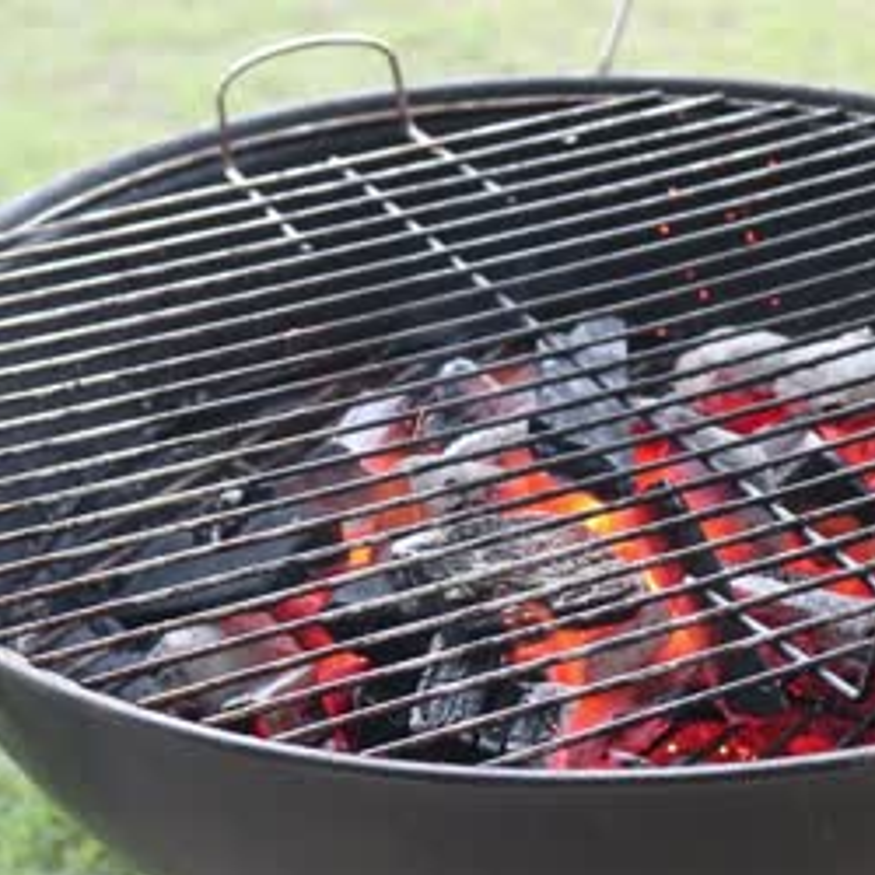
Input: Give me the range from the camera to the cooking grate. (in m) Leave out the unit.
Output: 1.20
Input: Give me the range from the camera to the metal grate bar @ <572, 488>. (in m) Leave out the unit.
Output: 1.09
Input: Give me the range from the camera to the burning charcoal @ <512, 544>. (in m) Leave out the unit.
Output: 1.07
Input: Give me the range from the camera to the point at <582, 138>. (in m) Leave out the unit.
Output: 1.30
